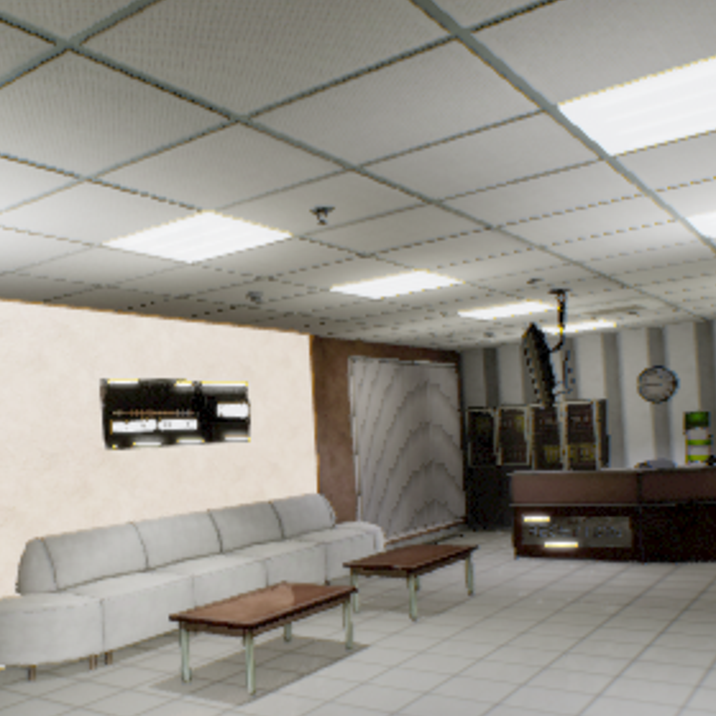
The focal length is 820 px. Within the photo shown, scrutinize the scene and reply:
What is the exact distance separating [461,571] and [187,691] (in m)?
5.72

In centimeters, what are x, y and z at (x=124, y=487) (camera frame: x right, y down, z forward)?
(-245, 135, 813)

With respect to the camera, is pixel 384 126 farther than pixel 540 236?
No

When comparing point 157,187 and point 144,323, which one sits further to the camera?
point 144,323

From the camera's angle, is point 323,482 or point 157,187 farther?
point 323,482

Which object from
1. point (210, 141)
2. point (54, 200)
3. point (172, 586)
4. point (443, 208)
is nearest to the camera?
point (210, 141)

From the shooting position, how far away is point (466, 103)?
3916 millimetres

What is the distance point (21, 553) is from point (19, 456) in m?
0.89

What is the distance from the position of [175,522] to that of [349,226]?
420cm

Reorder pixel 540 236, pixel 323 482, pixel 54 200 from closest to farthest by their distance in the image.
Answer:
pixel 54 200 < pixel 540 236 < pixel 323 482

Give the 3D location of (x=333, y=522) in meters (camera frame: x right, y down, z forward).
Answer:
(-0.39, 2.26, 11.10)

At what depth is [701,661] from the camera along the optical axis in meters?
6.65

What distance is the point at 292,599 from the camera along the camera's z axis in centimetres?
665

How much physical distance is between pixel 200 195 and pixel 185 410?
4.60 m

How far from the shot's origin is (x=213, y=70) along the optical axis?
3.21 meters

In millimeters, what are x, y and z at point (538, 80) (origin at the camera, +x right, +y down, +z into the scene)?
(693, -1129, 3779)

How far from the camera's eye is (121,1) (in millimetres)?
2632

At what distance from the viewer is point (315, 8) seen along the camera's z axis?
2.89m

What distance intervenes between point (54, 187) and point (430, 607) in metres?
6.20

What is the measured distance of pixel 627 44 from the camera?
356 cm

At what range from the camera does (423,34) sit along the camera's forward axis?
3.20 m

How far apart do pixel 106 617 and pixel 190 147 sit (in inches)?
171

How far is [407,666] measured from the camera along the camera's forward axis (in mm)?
6528
